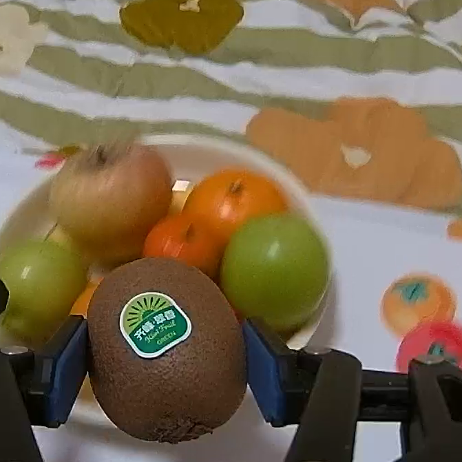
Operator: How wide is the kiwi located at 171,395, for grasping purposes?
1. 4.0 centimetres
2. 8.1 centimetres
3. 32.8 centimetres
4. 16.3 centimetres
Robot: 1.
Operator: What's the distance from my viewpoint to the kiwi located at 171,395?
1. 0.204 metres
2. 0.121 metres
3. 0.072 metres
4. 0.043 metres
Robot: 2.
